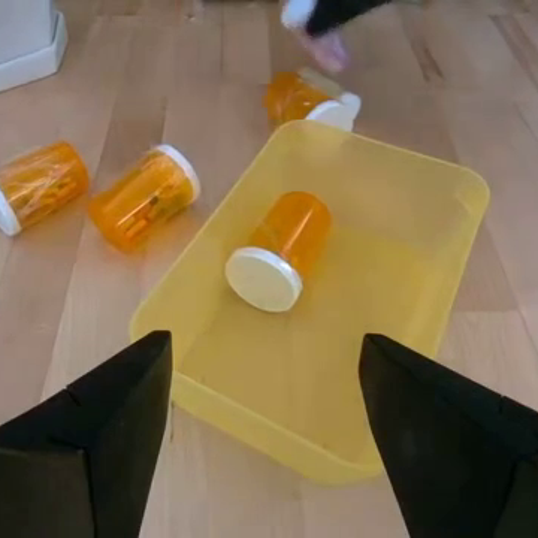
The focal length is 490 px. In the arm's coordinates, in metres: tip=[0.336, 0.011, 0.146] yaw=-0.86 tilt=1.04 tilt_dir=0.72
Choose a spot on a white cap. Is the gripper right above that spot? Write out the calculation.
White cap: at (265, 281)
Going straight down, the gripper lands at: (252, 523)
Gap right in the image ≈ 0.011 m
Gap up in the image ≈ 0.120 m
Image right, in the arm's axes = (cos(yaw), sin(yaw)) = (cos(-0.86), sin(-0.86)) = (0.652, -0.758)
Image up, in the arm's axes = (-sin(yaw), cos(yaw)) = (0.758, 0.652)
Move = gap right × image right + gap up × image up = 0.011 × (0.652, -0.758) + 0.120 × (0.758, 0.652) = (0.098, 0.070) m
Target = tip + move = (0.336, 0.011) + (0.098, 0.070) = (0.434, 0.081) m
Distance to move = √(0.098² + 0.070²) = 0.120 m
Lined up (within 0.02 m)? 0.120 ≥ 0.02, so no
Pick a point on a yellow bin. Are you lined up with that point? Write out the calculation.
Yellow bin: at (265, 365)
Going straight down, the gripper lands at: (252, 523)
Gap right in the image ≈ 0.010 m
Gap up in the image ≈ 0.082 m
Image right, in the arm's axes = (cos(yaw), sin(yaw)) = (cos(-0.86), sin(-0.86)) = (0.652, -0.758)
Image up, in the arm's axes = (-sin(yaw), cos(yaw)) = (0.758, 0.652)
Move = gap right × image right + gap up × image up = 0.010 × (0.652, -0.758) + 0.082 × (0.758, 0.652) = (0.069, 0.046) m
Target = tip + move = (0.336, 0.011) + (0.069, 0.046) = (0.405, 0.057) m
Distance to move = √(0.069² + 0.046²) = 0.083 m
Lined up (within 0.02 m)? 0.083 ≥ 0.02, so no
